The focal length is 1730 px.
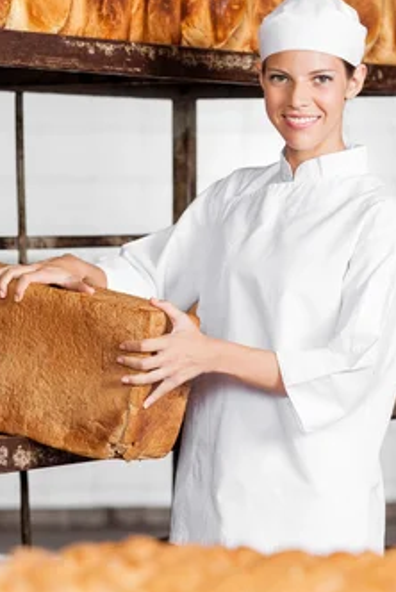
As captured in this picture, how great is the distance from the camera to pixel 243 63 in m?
3.60

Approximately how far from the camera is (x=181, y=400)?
2.94 meters

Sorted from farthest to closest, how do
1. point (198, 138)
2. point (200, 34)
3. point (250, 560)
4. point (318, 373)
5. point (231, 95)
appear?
1. point (198, 138)
2. point (231, 95)
3. point (200, 34)
4. point (318, 373)
5. point (250, 560)

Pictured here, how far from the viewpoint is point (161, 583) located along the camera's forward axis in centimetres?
143

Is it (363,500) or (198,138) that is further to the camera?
(198,138)

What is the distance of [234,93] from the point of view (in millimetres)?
4179

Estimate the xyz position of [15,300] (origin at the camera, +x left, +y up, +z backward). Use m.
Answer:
(0.32, -0.01, -2.99)

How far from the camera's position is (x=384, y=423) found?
9.77 feet

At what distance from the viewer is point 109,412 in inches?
113

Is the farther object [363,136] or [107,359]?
[363,136]

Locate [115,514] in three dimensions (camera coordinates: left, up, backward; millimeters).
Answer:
(337, -888, -7008)

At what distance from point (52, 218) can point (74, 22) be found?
3683 mm

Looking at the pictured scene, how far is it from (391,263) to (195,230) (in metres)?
0.51

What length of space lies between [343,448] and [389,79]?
1249mm

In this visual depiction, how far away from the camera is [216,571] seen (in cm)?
152

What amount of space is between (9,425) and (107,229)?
3.91 m

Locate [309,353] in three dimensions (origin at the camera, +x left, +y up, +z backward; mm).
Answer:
(-179, -93, -2778)

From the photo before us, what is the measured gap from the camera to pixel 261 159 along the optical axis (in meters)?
6.99

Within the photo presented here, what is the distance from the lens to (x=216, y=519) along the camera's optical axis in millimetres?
2998

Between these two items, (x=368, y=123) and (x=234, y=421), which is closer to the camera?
(x=234, y=421)

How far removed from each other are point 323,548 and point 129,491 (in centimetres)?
412

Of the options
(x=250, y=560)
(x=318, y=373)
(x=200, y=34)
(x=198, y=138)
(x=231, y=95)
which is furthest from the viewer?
(x=198, y=138)

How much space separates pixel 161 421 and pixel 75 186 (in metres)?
4.02
